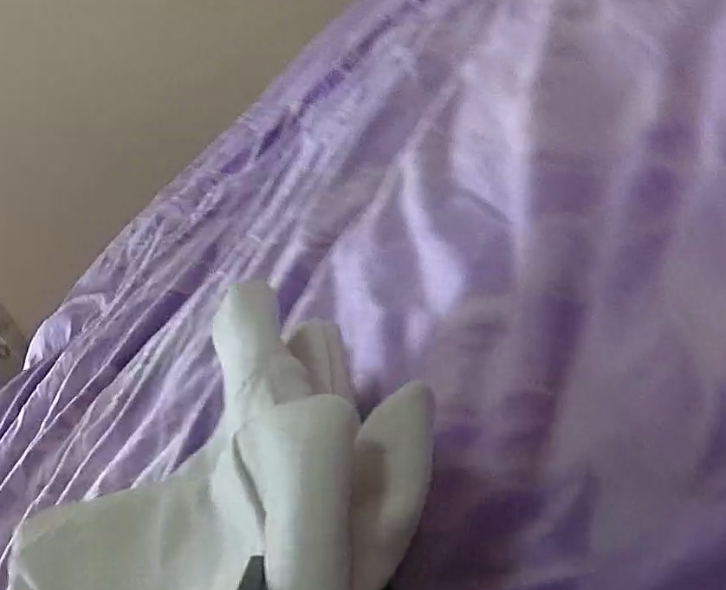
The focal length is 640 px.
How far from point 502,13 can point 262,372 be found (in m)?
0.396

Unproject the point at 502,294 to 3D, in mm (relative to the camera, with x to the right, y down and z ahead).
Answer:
(50, -1, 230)

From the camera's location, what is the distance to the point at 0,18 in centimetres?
148.8

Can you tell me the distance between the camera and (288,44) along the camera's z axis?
5.271ft

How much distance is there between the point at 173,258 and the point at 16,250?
1428mm

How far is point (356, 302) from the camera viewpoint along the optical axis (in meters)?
0.309

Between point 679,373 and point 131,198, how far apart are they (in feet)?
5.980

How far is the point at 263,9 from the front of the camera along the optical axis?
1559 mm

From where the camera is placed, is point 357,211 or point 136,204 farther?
point 136,204

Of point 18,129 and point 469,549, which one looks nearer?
point 469,549

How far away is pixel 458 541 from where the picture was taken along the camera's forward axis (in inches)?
6.69

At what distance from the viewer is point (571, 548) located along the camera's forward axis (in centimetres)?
15.0

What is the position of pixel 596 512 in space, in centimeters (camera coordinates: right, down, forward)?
(6.1, 5.3, 15.3)

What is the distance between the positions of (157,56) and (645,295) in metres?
1.683

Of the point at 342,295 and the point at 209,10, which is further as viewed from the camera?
the point at 209,10

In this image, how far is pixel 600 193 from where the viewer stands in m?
0.222

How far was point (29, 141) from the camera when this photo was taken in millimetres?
1673

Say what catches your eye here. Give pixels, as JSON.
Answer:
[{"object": "shirt", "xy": [308, 497]}]
